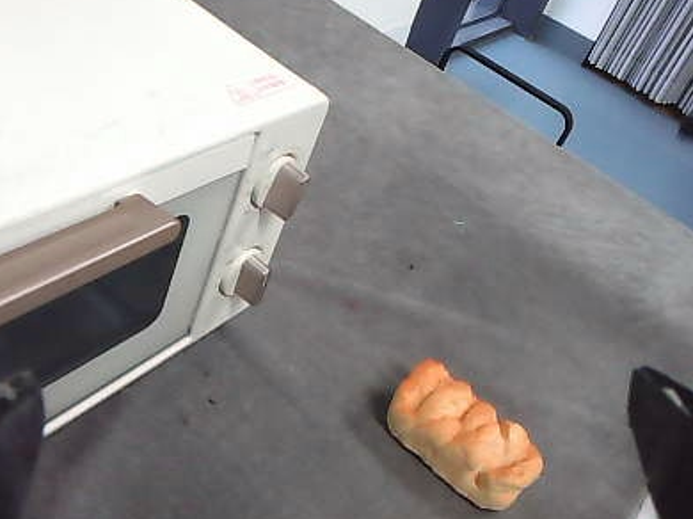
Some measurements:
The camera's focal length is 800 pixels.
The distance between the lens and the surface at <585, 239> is 864 mm.
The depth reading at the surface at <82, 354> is 444 mm.
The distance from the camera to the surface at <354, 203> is 766 mm.
